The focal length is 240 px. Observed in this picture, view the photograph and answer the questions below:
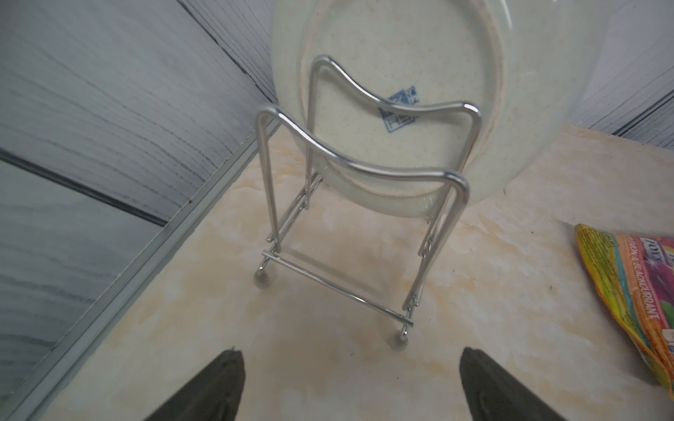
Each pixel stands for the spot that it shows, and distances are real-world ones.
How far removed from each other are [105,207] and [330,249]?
19.6 centimetres

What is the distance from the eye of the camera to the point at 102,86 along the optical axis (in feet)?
0.58

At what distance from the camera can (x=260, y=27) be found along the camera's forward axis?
297mm

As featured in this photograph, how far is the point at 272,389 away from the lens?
0.491 feet

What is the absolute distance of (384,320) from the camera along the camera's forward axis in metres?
0.18

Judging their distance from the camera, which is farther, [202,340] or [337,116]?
[202,340]

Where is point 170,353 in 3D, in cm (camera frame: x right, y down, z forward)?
(-11.7, 8.1, 15.7)

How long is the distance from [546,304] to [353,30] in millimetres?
235

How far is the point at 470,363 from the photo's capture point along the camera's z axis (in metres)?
0.08

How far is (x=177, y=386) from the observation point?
0.15 metres

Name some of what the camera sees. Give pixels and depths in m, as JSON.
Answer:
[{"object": "plate", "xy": [383, 72], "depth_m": 0.112}]

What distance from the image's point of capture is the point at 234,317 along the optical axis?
6.77 inches

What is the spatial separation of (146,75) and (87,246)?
144 millimetres

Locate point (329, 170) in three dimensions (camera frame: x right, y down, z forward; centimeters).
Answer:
(-1.0, -3.4, 16.1)

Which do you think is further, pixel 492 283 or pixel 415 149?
pixel 492 283

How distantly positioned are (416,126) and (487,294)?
150mm

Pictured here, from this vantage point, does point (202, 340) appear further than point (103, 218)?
No

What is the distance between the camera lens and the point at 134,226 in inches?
9.03
